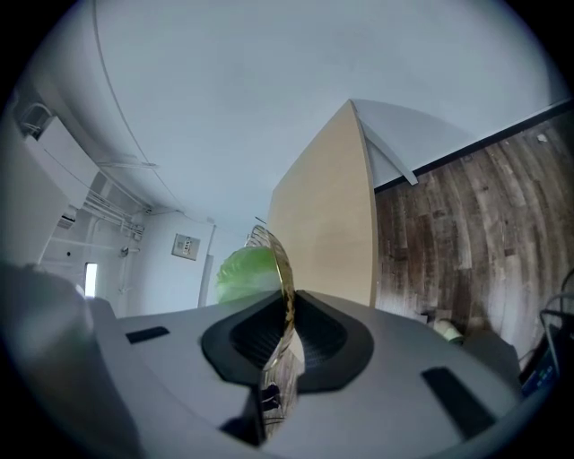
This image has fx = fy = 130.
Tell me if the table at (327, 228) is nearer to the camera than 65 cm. yes
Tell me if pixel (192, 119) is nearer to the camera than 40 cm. no
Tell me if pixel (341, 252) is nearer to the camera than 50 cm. yes
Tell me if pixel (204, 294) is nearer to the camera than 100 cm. no
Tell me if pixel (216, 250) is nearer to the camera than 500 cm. yes
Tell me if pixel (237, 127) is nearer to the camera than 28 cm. no
